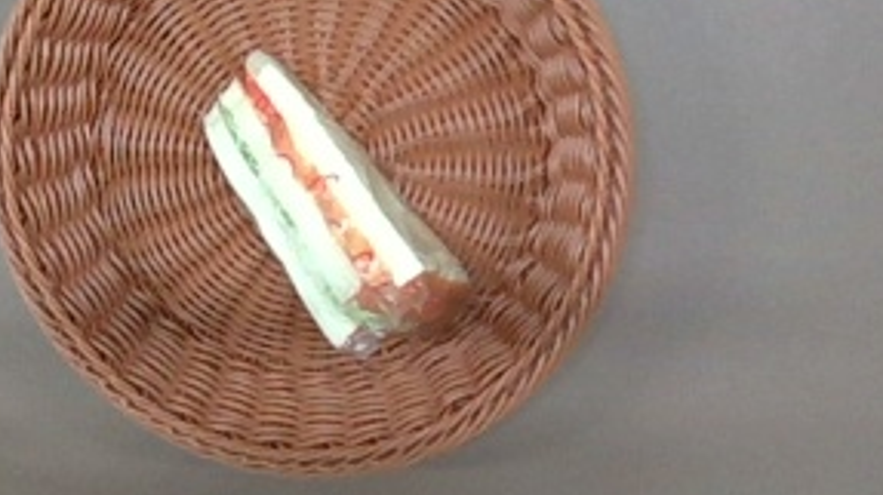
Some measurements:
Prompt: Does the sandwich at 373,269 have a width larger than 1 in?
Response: Yes.

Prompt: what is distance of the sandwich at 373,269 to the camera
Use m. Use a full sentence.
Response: Measured from the camera, the sandwich at 373,269 is 0.479 m away.

